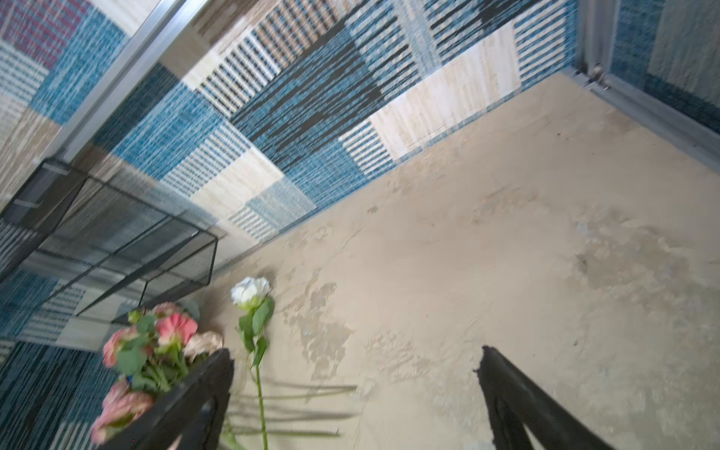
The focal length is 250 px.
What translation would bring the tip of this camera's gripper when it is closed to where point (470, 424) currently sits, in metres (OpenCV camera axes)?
(0.121, 0.147, 0.170)

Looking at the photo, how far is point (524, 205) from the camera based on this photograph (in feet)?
1.128

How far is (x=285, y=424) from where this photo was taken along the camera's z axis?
0.376 m

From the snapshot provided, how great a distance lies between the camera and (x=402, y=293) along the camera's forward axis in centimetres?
37.8

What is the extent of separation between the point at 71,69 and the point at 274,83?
0.926ft

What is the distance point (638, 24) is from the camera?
0.337m

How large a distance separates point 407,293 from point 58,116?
2.011 ft

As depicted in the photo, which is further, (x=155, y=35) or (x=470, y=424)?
(x=155, y=35)

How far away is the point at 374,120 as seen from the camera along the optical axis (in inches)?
18.78

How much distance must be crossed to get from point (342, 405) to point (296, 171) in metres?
0.403

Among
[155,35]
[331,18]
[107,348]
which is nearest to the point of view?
[155,35]

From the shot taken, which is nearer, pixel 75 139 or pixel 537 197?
pixel 537 197

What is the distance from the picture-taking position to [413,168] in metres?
0.490

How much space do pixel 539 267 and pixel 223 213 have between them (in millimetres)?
619

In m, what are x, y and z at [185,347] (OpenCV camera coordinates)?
(-0.344, 0.237, 0.510)

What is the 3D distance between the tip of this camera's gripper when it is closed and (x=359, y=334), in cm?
30.8

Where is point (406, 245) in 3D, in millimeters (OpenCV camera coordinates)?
(82, 35, 416)

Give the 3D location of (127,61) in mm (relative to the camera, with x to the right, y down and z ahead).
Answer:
(-294, -194, 326)

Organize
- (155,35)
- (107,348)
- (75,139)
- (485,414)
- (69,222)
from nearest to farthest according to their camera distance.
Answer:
(485,414)
(155,35)
(75,139)
(107,348)
(69,222)

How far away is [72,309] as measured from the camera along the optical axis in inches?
25.87

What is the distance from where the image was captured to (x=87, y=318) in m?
0.674

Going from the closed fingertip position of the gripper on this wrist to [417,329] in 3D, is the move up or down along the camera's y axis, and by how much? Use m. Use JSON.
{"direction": "down", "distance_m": 0.084}

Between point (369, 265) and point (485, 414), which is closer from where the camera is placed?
point (485, 414)

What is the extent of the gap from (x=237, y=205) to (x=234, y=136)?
17.0 cm

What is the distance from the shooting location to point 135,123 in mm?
435

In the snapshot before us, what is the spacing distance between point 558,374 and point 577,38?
0.461 m

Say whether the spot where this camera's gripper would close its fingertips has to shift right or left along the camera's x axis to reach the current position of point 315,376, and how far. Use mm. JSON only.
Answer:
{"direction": "left", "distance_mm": 60}
